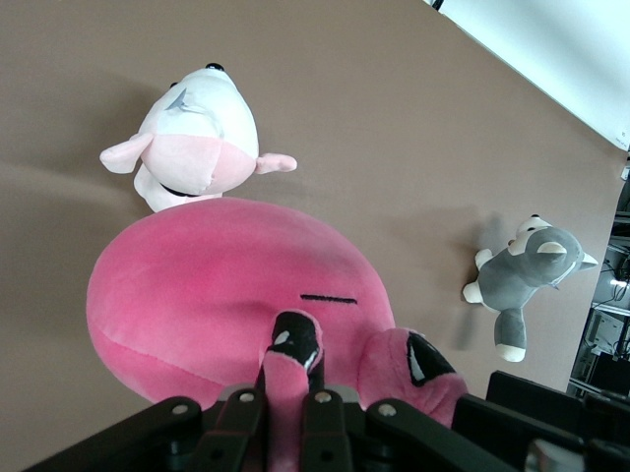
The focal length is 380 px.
**Question:** Which has the larger distance to the camera, pixel (291, 433) or the toy at (226, 285)?
**Answer:** toy at (226, 285)

**Question:** Which has the larger distance to the camera, pixel (260, 164) or pixel (489, 147)?
**Answer:** pixel (489, 147)

**Question:** Which has the larger distance to the camera, pixel (417, 45) or pixel (59, 344)?
**Answer:** pixel (417, 45)

**Question:** Which has the larger distance to the camera, pixel (45, 127) or pixel (547, 93)?
**Answer:** pixel (547, 93)

**Question:** How far does pixel (45, 127) sit from the toy at (226, 285) (centimeters)? Just the number.
**Answer:** 33.5

**Question:** Straight-line distance, pixel (260, 164) to pixel (417, 45) (centimeters)? Just the number.
**Answer:** 41.1

**Question:** Let me check the distance from pixel (489, 147) to pixel (291, 433). Give it in centimeters. Just the number.
**Answer:** 74.7

